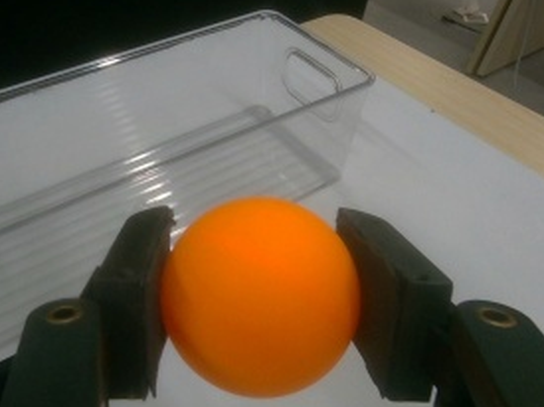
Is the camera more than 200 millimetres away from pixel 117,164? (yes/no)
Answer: Yes.
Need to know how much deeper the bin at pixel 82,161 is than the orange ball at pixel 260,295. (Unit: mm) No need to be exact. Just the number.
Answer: 192
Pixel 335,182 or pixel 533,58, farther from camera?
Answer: pixel 533,58
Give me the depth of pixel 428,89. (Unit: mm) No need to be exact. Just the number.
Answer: 408
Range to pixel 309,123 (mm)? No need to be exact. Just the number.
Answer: 228
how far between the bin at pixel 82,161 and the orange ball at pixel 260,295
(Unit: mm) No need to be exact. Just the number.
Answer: 231
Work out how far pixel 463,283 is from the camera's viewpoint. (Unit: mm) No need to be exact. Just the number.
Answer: 246
